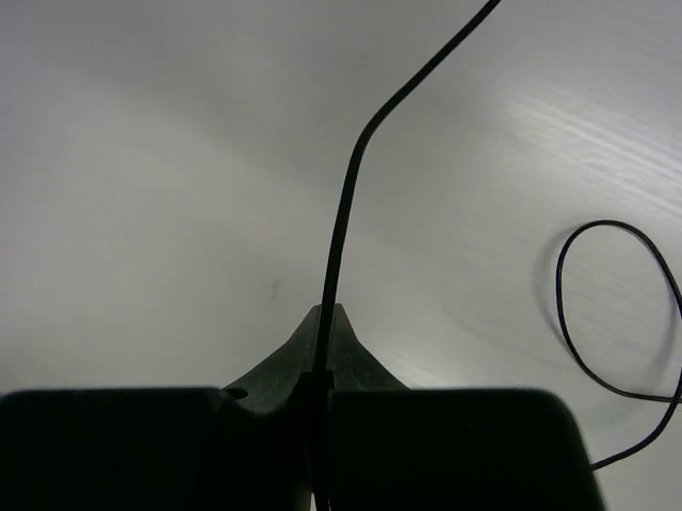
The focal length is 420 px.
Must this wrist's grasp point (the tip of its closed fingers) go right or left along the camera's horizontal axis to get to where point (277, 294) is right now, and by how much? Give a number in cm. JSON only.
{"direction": "left", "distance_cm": 3.6}

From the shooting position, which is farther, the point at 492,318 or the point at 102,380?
the point at 102,380

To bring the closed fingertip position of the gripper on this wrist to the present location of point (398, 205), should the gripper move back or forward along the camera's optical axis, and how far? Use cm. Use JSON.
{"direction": "forward", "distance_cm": 8.9}

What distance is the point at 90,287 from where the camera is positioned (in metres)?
0.297

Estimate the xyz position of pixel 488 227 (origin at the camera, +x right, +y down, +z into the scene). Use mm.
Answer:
(79, -17, 228)

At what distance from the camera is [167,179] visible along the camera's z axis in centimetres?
27.2

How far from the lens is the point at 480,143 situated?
22.4cm

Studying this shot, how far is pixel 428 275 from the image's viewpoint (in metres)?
0.238

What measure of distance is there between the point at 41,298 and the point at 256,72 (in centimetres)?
22.9

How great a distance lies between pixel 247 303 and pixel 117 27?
19.7 centimetres

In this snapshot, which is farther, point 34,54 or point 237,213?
point 34,54

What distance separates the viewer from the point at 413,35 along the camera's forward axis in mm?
226

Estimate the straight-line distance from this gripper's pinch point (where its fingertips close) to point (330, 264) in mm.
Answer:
103

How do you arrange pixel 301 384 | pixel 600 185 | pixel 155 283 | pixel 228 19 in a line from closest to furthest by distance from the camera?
pixel 301 384 < pixel 600 185 < pixel 228 19 < pixel 155 283

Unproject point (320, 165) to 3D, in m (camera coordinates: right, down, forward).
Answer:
(-0.013, -0.054, 0.247)

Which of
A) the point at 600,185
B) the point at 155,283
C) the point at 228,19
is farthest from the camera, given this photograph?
the point at 155,283

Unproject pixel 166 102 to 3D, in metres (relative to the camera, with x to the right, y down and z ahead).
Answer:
(-0.112, -0.099, 0.266)

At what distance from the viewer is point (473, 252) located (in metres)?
0.231

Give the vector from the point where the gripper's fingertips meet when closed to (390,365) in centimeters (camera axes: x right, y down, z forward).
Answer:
(3.3, 4.4, 10.1)

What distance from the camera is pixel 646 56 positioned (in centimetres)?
20.1

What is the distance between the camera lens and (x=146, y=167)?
0.902 feet

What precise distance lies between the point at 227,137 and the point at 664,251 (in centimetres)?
24.8

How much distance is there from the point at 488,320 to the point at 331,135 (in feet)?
0.450

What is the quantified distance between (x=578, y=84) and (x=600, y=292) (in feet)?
0.350

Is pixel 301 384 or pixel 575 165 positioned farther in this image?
pixel 575 165

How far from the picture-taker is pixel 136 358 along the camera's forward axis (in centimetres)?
29.4

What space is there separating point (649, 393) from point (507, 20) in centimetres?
20.7
